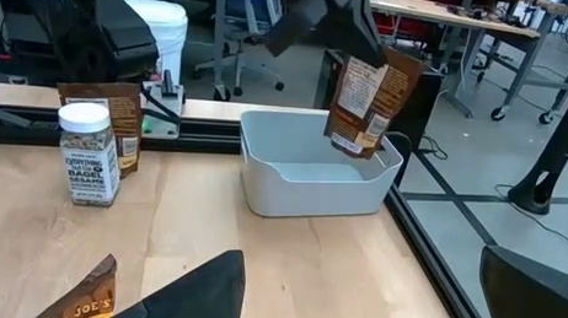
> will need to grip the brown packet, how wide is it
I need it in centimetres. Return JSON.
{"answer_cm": 7.3}
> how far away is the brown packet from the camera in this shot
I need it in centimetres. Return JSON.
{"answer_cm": 44.2}
